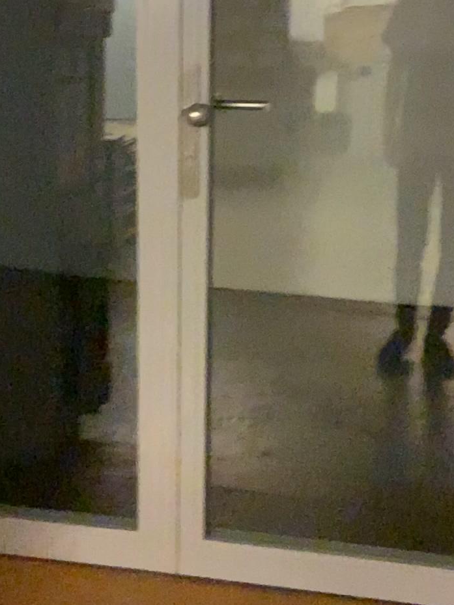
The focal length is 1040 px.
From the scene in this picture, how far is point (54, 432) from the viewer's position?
3066 mm

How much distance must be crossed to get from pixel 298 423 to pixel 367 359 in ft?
3.43

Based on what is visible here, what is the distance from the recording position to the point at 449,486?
9.22 feet

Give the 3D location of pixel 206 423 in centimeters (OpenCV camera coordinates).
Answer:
(-6, 37, 325)

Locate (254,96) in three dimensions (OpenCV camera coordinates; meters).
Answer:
(0.11, -0.85, 4.24)

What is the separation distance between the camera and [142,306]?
7.35ft

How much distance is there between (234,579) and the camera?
234 centimetres

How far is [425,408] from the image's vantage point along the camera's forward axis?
337 cm

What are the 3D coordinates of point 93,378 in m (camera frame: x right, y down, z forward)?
(-0.44, 0.25, 3.50)

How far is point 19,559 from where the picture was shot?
2.44 m

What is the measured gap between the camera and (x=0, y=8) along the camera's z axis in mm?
4395

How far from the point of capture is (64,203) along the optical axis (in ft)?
14.7

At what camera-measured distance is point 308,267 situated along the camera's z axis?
4.42m
